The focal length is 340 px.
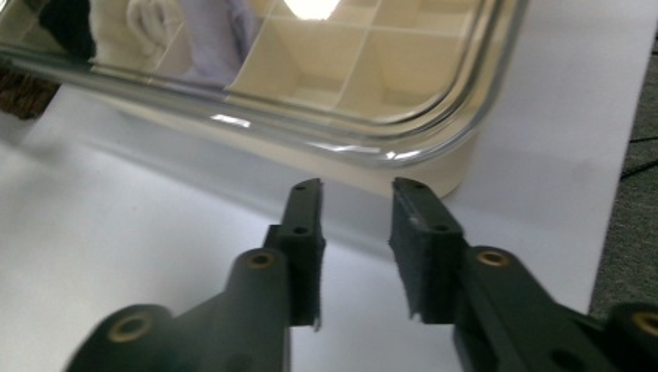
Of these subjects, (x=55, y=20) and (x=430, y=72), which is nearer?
(x=430, y=72)

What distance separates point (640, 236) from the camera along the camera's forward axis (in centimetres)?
65.0

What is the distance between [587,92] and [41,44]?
328mm

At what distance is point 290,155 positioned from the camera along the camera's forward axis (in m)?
0.18

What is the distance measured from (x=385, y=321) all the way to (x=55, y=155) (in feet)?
0.95

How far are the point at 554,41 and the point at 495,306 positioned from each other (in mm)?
170

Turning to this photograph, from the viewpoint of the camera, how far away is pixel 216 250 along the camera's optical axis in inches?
7.70

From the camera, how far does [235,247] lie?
19.2 cm

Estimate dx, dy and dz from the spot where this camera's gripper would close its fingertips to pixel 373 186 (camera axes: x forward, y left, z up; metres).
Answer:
(0.059, -0.014, 0.008)

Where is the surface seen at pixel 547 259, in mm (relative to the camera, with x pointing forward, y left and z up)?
(141, -93, -31)

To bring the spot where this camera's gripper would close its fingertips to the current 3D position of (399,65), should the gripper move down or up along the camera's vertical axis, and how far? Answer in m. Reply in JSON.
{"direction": "up", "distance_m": 0.068}

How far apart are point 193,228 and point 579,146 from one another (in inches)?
8.20

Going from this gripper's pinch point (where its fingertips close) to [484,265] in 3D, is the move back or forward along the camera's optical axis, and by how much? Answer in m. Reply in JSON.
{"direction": "back", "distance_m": 0.044}

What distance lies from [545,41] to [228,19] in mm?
160

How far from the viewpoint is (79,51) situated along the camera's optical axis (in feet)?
0.69

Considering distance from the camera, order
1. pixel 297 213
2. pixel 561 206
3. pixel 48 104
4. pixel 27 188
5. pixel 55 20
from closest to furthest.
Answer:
pixel 297 213 → pixel 561 206 → pixel 55 20 → pixel 27 188 → pixel 48 104

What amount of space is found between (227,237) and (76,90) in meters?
0.22

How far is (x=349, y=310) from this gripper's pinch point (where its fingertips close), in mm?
71

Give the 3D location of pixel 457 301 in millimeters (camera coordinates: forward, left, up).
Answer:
(75, -29, -26)

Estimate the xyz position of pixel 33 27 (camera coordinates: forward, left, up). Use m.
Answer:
(0.223, 0.196, 0.106)

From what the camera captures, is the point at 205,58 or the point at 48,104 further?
the point at 48,104

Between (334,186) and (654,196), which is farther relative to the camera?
(654,196)

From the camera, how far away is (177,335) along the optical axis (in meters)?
0.06

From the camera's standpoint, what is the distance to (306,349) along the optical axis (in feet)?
0.53

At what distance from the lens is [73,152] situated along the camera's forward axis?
267 millimetres

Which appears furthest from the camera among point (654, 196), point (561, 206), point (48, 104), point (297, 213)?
point (654, 196)

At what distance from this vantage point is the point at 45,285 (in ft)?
0.76
